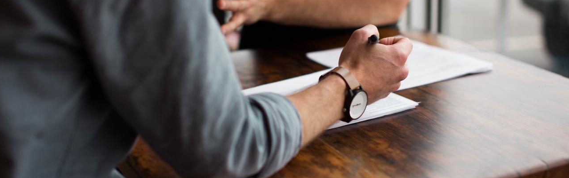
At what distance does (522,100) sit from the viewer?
3.42ft

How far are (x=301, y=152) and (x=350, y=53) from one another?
20cm

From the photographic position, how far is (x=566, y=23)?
3.18 metres

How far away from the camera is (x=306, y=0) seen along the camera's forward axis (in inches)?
64.2

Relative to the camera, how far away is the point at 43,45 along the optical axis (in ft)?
1.97

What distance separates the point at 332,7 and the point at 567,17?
230cm

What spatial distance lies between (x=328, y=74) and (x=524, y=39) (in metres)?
3.76

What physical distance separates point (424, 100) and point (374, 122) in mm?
157

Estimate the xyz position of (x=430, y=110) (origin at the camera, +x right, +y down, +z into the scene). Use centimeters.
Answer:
(27, 4, 101)

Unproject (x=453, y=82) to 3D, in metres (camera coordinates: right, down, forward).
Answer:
(0.36, -0.01, 1.16)

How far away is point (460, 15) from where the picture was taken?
21.0 ft

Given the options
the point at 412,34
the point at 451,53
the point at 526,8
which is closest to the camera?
the point at 451,53

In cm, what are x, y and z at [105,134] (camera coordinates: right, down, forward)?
(-23, 6, 70)

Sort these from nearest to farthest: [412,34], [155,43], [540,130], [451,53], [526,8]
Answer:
[155,43] → [540,130] → [451,53] → [412,34] → [526,8]

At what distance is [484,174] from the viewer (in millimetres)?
754

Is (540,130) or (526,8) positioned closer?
(540,130)

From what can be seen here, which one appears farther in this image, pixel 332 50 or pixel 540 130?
pixel 332 50

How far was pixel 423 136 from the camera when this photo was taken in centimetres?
90

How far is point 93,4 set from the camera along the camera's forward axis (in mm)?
580

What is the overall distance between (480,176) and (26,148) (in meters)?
0.59

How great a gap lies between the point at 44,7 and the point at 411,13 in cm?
354

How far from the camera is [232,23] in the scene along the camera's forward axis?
4.74 ft

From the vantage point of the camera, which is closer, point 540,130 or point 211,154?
point 211,154
